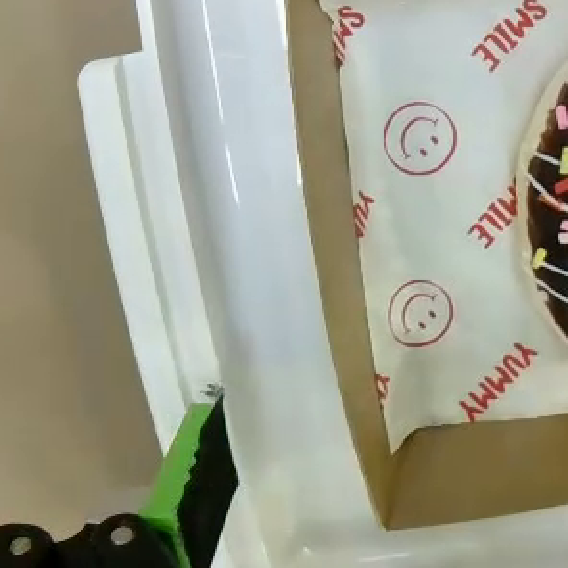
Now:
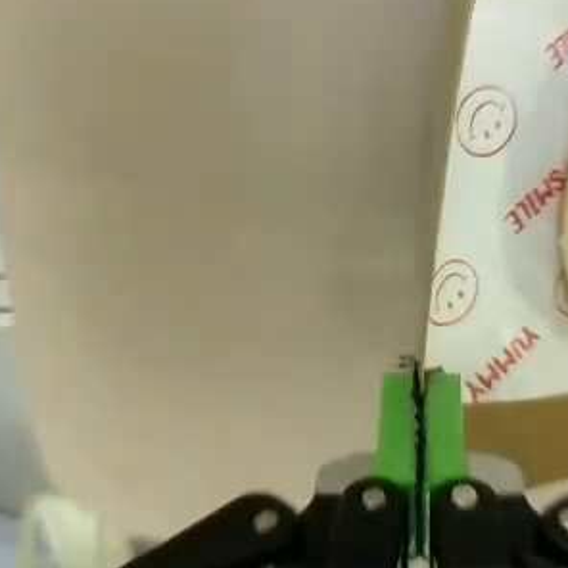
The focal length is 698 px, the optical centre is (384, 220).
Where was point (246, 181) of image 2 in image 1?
out of view
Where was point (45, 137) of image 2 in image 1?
out of view
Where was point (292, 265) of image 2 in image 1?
out of view
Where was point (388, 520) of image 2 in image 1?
on the gripper
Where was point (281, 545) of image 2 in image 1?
on the gripper
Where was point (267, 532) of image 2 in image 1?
on the gripper
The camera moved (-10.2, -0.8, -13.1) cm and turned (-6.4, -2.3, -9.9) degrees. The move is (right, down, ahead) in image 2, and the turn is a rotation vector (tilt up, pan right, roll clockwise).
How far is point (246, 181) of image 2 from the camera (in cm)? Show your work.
Same point in image 1: out of view, so can't triangulate
Depth ≈ 31.4 cm
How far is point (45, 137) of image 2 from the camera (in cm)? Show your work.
Same point in image 1: out of view, so can't triangulate
Depth ≈ 31.1 cm
